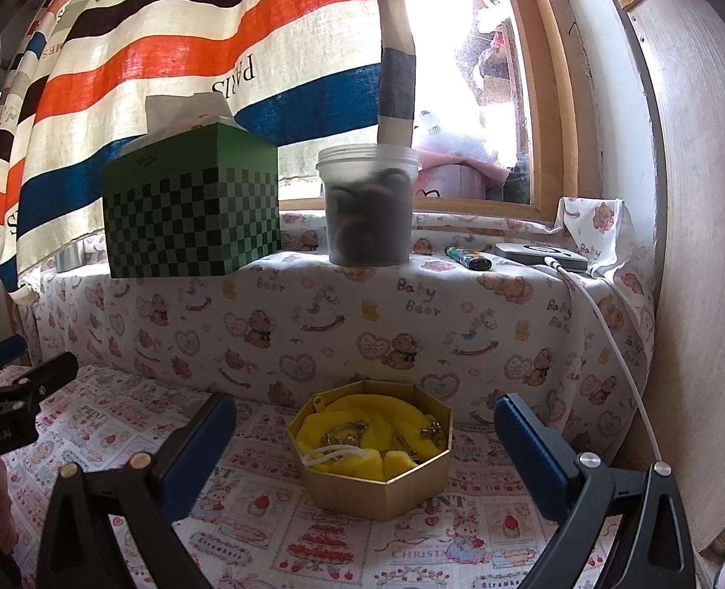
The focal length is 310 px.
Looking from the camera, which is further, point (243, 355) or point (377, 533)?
point (243, 355)

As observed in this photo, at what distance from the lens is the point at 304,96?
0.261 metres

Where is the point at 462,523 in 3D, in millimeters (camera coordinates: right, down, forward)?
(64, 145, 146)

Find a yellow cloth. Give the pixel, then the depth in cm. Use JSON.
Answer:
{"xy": [377, 435], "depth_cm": 22.5}

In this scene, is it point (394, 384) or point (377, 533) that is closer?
point (377, 533)

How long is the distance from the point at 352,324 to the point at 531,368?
166mm

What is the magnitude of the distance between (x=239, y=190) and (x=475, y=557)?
332mm

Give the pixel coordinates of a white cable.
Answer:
(557, 265)

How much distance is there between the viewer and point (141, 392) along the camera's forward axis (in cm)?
27.4

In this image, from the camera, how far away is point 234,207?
0.243 meters

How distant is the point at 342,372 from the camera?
26.8 cm

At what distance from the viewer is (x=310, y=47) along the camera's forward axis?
222 mm

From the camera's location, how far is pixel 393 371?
0.858 feet

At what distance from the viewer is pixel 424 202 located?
0.372 meters

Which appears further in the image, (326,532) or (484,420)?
(484,420)

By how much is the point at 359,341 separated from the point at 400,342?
35mm

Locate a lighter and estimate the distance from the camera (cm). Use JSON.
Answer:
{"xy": [468, 258], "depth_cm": 25.1}

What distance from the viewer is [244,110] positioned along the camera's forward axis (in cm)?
29.9

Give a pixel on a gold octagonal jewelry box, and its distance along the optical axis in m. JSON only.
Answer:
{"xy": [383, 487], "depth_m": 0.148}

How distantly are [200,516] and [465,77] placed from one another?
23.40 inches

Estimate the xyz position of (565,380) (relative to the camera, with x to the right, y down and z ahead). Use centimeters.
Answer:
(17.8, 7.4, 21.7)
